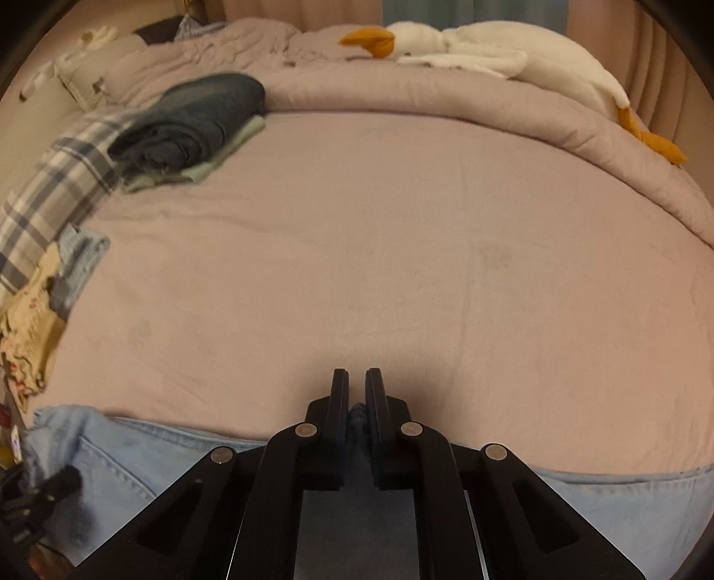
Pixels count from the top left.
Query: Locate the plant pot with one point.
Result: The camera can't see the plant pot from here.
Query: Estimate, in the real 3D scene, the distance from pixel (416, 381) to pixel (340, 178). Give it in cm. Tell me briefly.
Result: The distance is about 23.1 cm.
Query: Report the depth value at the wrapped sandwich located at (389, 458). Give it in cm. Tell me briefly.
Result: This photo doesn't show any wrapped sandwich.
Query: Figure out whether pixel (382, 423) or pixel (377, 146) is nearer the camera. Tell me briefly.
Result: Pixel (382, 423) is closer.
